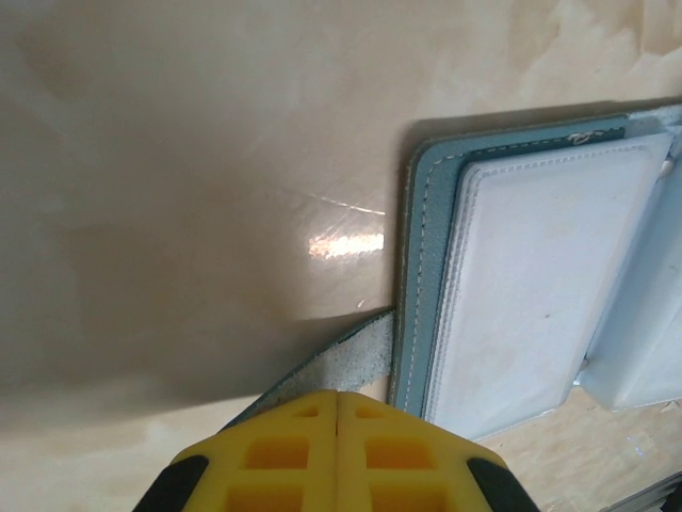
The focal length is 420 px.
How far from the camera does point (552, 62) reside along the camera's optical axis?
0.086m

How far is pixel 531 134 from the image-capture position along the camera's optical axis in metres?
0.089

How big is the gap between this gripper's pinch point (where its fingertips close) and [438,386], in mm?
34

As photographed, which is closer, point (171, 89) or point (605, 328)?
point (171, 89)

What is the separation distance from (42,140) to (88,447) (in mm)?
65

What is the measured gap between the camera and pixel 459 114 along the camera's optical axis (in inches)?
3.29

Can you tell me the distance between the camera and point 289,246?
3.28 inches

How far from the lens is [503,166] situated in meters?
0.085

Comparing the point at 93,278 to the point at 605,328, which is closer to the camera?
the point at 93,278

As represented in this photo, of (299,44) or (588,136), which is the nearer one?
(299,44)

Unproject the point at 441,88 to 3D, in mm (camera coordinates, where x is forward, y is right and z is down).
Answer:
(79, 20, -32)

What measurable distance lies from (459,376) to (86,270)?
9.3 cm

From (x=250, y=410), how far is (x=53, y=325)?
0.145 feet

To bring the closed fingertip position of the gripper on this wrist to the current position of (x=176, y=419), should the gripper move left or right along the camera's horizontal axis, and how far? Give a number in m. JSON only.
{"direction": "left", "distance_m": 0.036}

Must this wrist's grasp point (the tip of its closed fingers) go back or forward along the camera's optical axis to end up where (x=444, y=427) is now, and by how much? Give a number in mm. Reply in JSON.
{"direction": "forward", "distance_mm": 30}

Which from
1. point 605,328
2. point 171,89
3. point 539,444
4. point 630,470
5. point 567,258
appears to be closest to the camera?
point 171,89

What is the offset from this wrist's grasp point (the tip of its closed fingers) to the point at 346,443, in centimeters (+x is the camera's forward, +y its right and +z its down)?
(-2.5, 0.1, -0.4)

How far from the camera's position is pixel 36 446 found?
8.3 cm

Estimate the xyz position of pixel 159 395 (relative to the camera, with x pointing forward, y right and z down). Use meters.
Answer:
(0.089, -0.037, 0.029)

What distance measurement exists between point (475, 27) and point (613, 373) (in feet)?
0.412

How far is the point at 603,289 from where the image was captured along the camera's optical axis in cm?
12.1

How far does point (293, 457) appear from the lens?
0.073 meters

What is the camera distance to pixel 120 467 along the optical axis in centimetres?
9.5

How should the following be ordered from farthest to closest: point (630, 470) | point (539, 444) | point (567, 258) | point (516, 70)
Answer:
point (630, 470) → point (539, 444) → point (567, 258) → point (516, 70)

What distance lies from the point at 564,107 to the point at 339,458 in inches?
3.43

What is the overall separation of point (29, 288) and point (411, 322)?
7.7cm

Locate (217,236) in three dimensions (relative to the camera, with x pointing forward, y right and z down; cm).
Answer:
(7.6, -2.1, -0.4)
